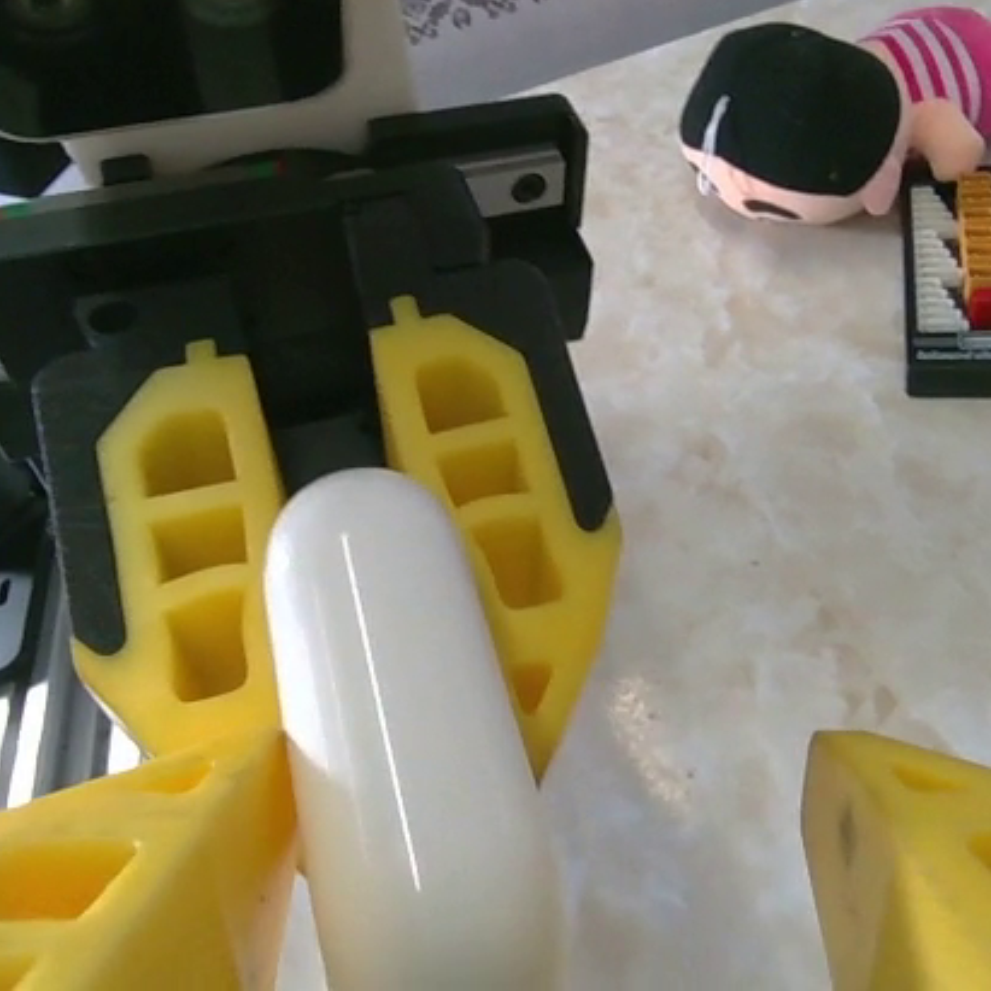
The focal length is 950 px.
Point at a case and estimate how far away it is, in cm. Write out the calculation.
Location: (406, 726)
Edges: (290, 752), (515, 721)
Size in the image = √((515 − 290)² + (752 − 721)²) = 227 px
Real size ≈ 2.1 cm
Distance from the camera = focal length × real size / size in the image = 950 × 2.1 / 227 = 8.8 cm
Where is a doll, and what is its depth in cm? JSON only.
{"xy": [837, 109], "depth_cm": 43.2}
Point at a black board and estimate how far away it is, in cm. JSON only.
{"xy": [987, 280], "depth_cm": 41.2}
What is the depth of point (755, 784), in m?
0.317
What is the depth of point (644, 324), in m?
0.482
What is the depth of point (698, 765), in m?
0.326
